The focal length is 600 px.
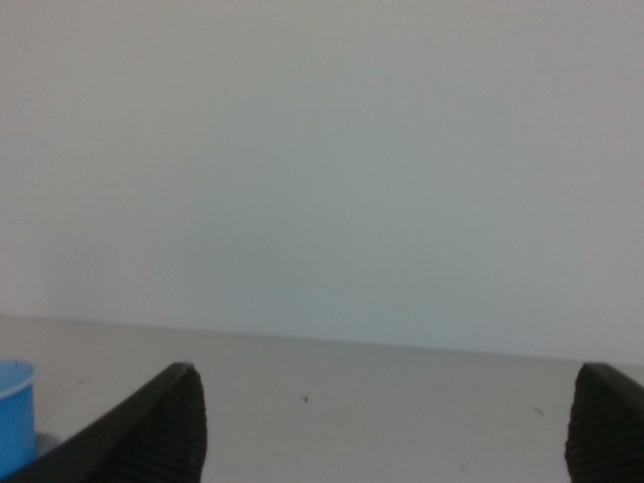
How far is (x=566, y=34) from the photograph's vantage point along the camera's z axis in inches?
21.67

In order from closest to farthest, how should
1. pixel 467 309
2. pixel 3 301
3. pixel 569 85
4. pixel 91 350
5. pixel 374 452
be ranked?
pixel 374 452
pixel 569 85
pixel 467 309
pixel 91 350
pixel 3 301

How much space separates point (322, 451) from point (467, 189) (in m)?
0.29

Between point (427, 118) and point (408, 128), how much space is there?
0.068 feet

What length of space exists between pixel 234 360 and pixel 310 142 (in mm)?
242

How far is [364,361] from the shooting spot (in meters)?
0.63

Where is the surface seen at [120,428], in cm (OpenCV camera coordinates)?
(-2.9, 2.7, 9.0)

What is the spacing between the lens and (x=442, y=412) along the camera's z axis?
0.53m

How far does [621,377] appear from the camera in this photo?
105mm

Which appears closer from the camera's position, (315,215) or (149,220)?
(315,215)

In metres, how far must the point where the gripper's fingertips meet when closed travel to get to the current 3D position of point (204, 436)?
0.04

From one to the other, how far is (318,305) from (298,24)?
0.30 m

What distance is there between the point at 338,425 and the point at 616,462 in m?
0.43

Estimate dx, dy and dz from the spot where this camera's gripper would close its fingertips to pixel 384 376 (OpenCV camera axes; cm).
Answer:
(4.9, 10.1, 47.8)

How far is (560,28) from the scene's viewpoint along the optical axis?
55.1 centimetres

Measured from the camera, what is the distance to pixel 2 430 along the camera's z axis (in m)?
0.42

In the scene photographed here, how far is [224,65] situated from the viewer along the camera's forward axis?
2.097ft

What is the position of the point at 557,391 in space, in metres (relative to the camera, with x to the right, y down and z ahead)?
(0.220, 0.140, 0.557)

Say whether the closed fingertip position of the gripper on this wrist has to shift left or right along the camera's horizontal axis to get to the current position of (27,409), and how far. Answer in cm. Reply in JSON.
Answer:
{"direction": "left", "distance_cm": 22.1}

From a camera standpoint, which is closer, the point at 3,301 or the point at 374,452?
the point at 374,452

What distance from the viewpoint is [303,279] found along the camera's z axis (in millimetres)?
679

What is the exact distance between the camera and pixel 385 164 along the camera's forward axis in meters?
0.62

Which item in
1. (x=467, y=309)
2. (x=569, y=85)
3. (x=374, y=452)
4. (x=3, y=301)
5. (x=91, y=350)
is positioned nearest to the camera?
(x=374, y=452)

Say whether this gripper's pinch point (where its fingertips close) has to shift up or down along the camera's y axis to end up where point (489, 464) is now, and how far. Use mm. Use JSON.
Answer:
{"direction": "down", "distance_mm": 135}

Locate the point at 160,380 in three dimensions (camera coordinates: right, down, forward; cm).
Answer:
(-2.8, 2.4, 10.7)

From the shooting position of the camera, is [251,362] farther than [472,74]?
Yes
